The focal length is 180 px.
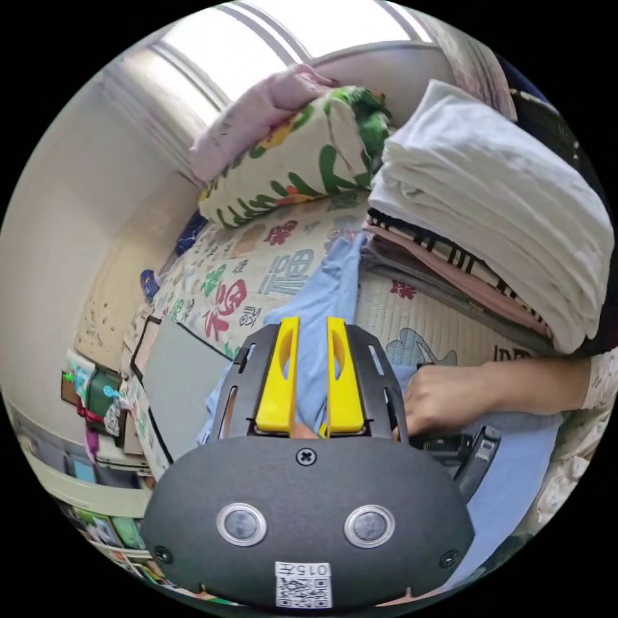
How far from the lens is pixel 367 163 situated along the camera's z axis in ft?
1.169

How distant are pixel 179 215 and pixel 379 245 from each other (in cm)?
199.8

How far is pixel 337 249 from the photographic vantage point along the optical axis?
1.358ft

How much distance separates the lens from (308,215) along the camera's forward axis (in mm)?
565

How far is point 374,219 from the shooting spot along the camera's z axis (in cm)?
28.7

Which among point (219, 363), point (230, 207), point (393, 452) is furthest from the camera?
point (230, 207)

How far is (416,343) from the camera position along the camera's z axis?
26.4 cm

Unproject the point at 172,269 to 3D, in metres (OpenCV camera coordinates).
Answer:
(-1.182, -0.393, 1.232)

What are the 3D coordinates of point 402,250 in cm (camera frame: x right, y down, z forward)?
(16.4, -11.9, 29.2)

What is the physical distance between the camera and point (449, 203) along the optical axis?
148 mm

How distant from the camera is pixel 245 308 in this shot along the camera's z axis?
0.493 metres

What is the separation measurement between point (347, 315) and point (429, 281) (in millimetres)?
160

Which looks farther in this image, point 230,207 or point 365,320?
point 230,207

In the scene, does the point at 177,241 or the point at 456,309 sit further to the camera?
the point at 177,241

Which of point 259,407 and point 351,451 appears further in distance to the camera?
point 259,407

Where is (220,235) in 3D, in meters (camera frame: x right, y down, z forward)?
(-0.544, -0.475, 0.937)

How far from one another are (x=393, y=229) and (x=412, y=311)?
14.6cm

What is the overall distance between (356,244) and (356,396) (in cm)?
33.4

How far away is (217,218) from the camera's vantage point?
2.739ft

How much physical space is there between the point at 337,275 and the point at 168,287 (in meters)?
1.300

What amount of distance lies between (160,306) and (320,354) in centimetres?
129.0

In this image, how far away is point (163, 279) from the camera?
1.258 meters

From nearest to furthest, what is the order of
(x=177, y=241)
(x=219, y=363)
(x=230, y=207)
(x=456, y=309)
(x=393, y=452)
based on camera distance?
(x=393, y=452) → (x=456, y=309) → (x=219, y=363) → (x=230, y=207) → (x=177, y=241)
